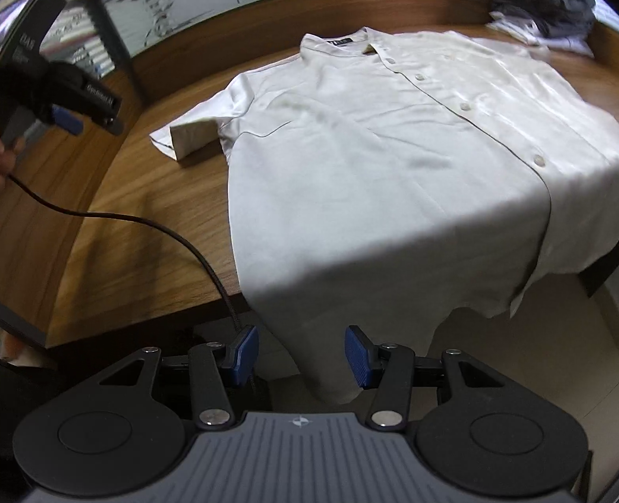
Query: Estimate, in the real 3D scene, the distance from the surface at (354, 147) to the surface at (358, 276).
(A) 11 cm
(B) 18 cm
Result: (A)
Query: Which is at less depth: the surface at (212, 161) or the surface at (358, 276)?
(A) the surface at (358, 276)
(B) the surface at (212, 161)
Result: (A)
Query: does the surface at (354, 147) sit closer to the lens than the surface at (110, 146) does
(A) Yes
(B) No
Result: (A)
